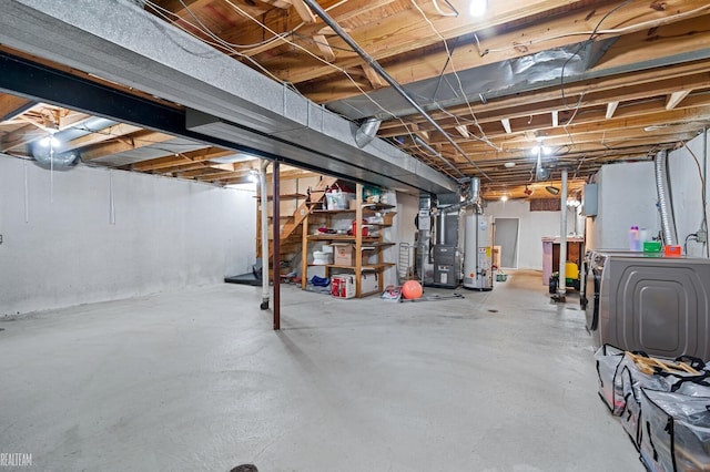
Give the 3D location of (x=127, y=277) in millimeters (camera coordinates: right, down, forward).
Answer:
(-3881, 708, 5465)

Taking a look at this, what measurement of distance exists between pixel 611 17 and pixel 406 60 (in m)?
1.14

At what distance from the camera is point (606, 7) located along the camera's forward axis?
5.49 feet

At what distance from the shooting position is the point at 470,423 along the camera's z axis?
191cm

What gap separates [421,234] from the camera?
266 inches

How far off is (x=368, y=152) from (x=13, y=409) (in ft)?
10.8

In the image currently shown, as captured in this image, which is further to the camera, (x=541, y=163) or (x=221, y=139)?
(x=541, y=163)

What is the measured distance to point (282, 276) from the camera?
24.1ft

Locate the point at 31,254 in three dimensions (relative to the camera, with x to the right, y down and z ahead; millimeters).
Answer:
(-4478, 253, 4445)

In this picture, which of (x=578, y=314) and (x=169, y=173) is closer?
(x=578, y=314)

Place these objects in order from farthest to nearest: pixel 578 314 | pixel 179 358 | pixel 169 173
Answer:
pixel 169 173 → pixel 578 314 → pixel 179 358

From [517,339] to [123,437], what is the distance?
3.46 metres

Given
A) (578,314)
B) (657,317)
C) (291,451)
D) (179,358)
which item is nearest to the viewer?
(291,451)

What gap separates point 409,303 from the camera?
203 inches

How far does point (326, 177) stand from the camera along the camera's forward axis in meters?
6.33

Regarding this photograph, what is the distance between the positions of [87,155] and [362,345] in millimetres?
4854

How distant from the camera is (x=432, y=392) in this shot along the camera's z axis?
2.28m

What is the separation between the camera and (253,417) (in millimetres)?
1966

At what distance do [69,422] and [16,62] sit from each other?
2.12 metres

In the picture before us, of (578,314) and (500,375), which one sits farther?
(578,314)

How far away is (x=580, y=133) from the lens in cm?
359

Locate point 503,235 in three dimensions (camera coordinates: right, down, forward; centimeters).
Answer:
(476, -2, 1032)

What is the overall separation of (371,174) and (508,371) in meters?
2.86
